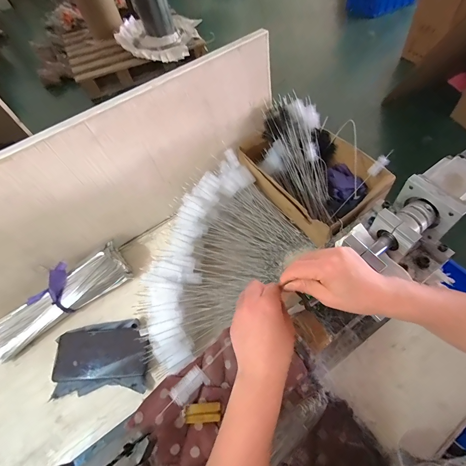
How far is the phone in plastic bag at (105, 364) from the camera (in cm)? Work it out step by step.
Edge pixels: (55, 359), (149, 359)
Real size ≈ 16.1 cm
Size in pixels = 149 − 55 = 94 px
Focal length ≈ 270 px
Distance = focal length × real size / size in pixels = 270 × 16.1 / 94 = 46.2 cm
